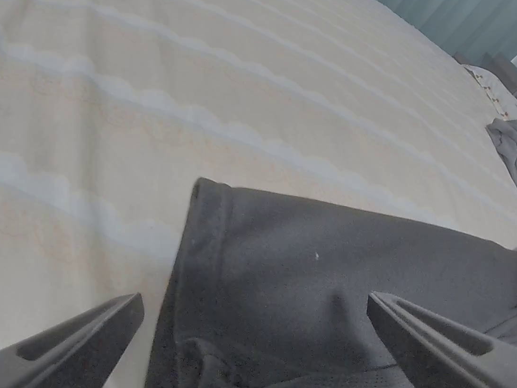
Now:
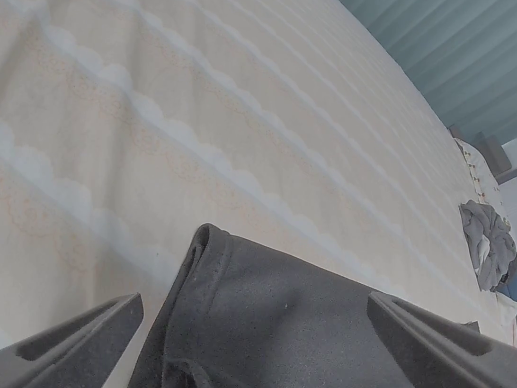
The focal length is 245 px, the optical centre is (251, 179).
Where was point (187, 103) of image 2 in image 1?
[158, 72]
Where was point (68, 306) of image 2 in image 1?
[60, 303]
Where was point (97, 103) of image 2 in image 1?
[63, 94]
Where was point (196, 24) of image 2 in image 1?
[153, 3]
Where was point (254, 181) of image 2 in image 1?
[249, 130]
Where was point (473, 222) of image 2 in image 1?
[504, 141]
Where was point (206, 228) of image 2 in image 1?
[197, 184]
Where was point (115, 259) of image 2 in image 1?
[104, 242]
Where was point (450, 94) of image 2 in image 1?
[445, 21]
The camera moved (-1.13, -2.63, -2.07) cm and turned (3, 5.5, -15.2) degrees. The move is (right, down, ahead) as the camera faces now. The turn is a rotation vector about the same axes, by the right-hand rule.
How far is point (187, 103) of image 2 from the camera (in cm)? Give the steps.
Same point in image 1: (158, 72)
Lens distortion: too large to triangulate
Depth by eye ≈ 17.4 cm
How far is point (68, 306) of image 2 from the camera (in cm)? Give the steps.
Same point in image 1: (60, 303)
Lens distortion: too large to triangulate
Depth by eye ≈ 8.6 cm
